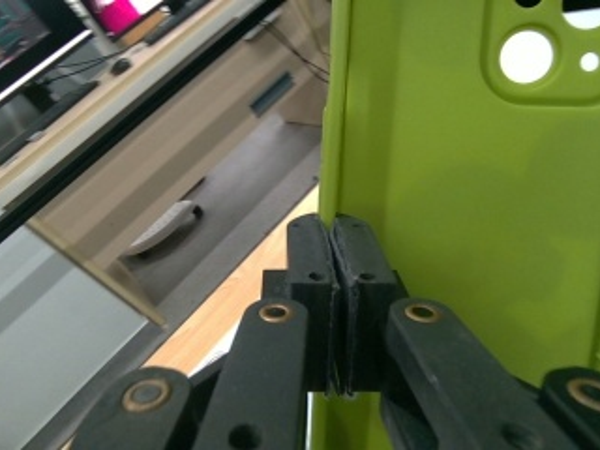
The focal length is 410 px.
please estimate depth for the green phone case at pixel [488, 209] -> ~14.6 cm
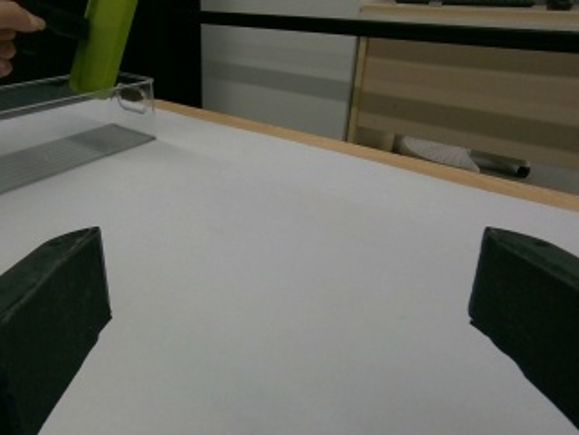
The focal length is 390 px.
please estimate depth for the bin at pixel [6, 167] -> ~34.1 cm
